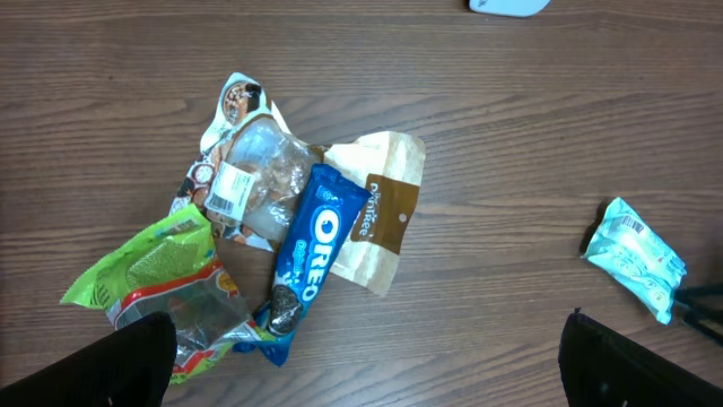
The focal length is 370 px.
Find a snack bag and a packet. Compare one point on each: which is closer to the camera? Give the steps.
Snack bag: pixel (162, 275), depth ≈ 30.9 cm
Packet: pixel (628, 250), depth ≈ 40.0 cm
Depths: 30.9 < 40.0
Answer: snack bag
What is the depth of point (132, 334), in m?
0.079
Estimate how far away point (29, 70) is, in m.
0.348
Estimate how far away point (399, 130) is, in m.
0.401
